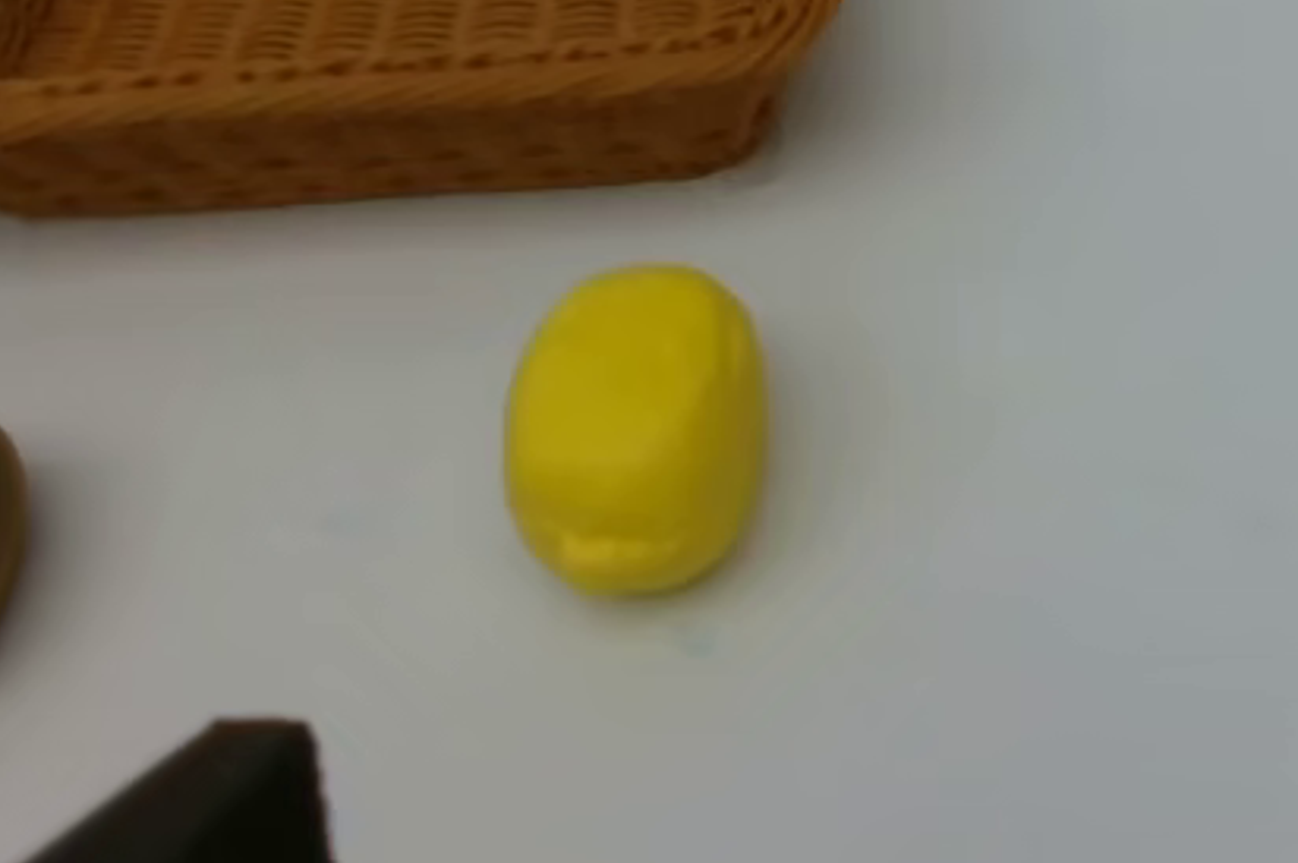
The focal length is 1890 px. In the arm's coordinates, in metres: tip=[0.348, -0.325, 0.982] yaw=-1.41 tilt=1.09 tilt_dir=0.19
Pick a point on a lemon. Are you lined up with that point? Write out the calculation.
Lemon: at (641, 429)
Spot straight below the gripper: below the picture
Offset right in the picture ≈ -0.084 m
Offset up in the picture ≈ 0.197 m
Picture right, in the arm's axes = (cos(yaw), sin(yaw)) = (cos(-1.41), sin(-1.41)) = (0.160, -0.987)
Picture up, in the arm's axes = (-sin(yaw), cos(yaw)) = (0.987, 0.160)
Move = offset right × picture right + offset up × picture up = -0.084 × (0.160, -0.987) + 0.197 × (0.987, 0.160) = (0.181, 0.114) m
Goal = tip + move = (0.348, -0.325) + (0.181, 0.114) = (0.529, -0.211) m
Distance to move = √(0.181² + 0.114²) = 0.214 m
Lined up (within 0.02 m)? 0.214 ≥ 0.02, so no
